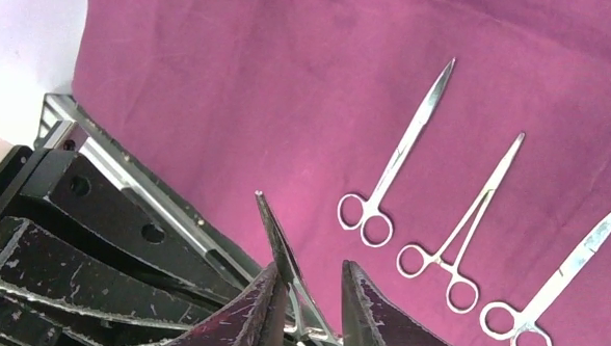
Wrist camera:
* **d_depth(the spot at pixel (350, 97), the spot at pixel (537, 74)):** 3.3in.
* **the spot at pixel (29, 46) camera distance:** 23.9in.
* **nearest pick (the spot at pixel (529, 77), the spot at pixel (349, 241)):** The spot at pixel (529, 77).
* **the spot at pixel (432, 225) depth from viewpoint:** 13.4in.
